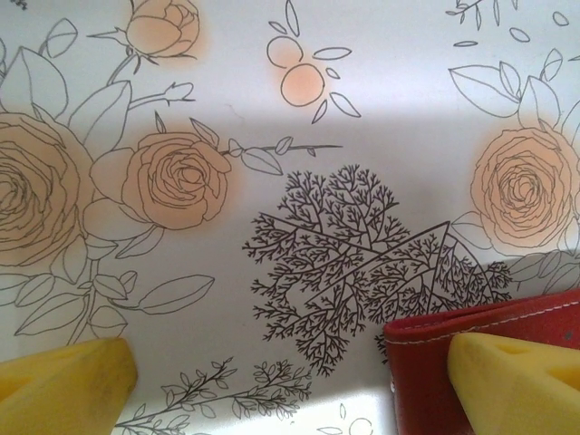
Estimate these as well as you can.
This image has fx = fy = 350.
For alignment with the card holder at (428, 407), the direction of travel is right.
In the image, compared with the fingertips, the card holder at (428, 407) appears lower.
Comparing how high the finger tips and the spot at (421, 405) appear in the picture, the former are higher.
